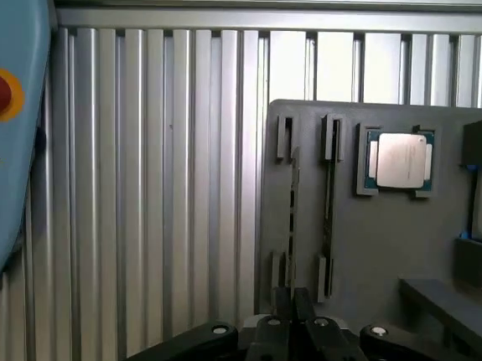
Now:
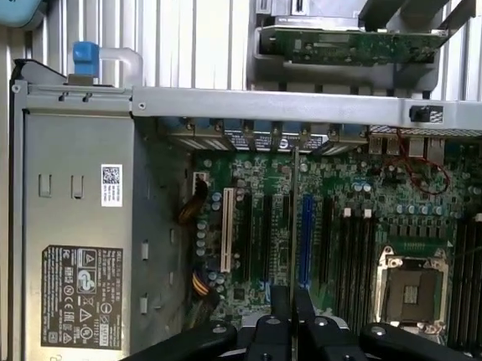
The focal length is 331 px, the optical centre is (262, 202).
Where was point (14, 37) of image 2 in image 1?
out of view
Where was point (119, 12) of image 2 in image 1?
[96, 271]
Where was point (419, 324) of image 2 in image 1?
out of view
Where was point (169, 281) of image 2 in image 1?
out of view
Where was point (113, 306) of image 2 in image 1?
out of view
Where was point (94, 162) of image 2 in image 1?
out of view
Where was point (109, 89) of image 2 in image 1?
out of view
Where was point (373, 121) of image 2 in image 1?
out of view
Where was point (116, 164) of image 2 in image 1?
out of view
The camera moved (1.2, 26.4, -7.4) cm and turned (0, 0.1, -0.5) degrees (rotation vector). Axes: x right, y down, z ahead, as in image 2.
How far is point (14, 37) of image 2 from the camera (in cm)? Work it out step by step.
Match in image 1: out of view, so can't triangulate
Estimated depth ≈ 35.4 cm
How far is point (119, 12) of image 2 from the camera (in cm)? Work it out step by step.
Match in image 1: (96, 271)
Lens distortion: small
Without the rotation = (96, 271) rotated by (0, -0.1, 0.5) degrees = (95, 270)
Shift in y = 270 − 12 = 258 px
Pixels from centre = 270 − 202 = 68 px
Depth = (focal length × move down − pixels from centre × move ahead) ÷ shift = (331 × 26.4 − 68 × (-7.4)) ÷ 258 = (8738.4 − (-503.2)) ÷ 258 = 9241.6 ÷ 258 = 35.8 cm
